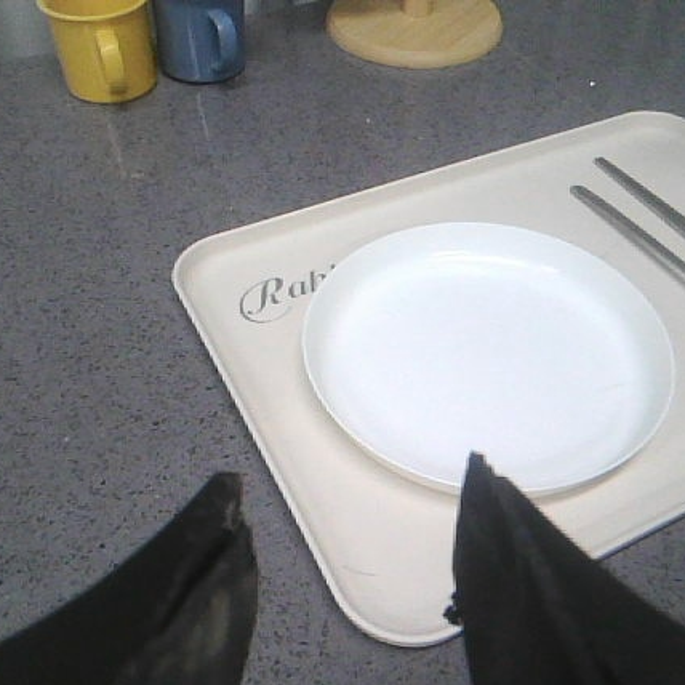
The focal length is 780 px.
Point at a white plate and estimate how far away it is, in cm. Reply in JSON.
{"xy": [455, 340], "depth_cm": 41.5}
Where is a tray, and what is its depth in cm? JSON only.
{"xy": [378, 528], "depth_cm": 33.9}
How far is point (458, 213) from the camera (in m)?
0.493
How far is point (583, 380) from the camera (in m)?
0.397
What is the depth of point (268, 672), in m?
0.298
